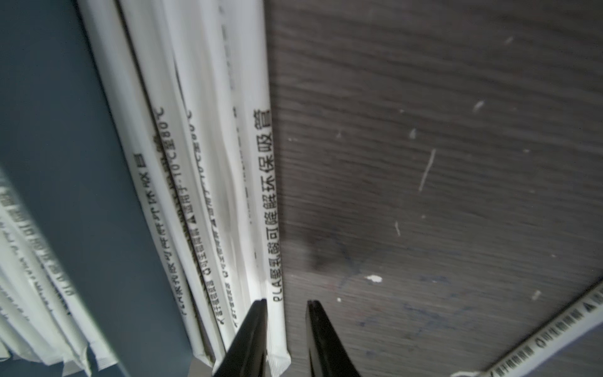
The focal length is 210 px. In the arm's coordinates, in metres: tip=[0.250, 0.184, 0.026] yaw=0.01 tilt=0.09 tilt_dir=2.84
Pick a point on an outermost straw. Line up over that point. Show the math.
Outermost straw: at (271, 195)
Where the gripper would land: (298, 277)
Offset right in the picture ≈ -0.012 m
Offset up in the picture ≈ 0.046 m
Picture right, in the arm's axes = (cos(yaw), sin(yaw)) = (cos(0.01), sin(0.01)) = (1.000, 0.010)
Picture up, in the arm's axes = (-sin(yaw), cos(yaw)) = (-0.010, 1.000)
Move = offset right × picture right + offset up × picture up = -0.012 × (1.000, 0.010) + 0.046 × (-0.010, 1.000) = (-0.012, 0.046) m
Target = tip + move = (0.250, 0.184) + (-0.012, 0.046) = (0.238, 0.230) m
Length of the move = √((-0.012)² + 0.046²) = 0.048 m
Lined up before the move (within 0.02 m)? 0.048 ≥ 0.02, so no
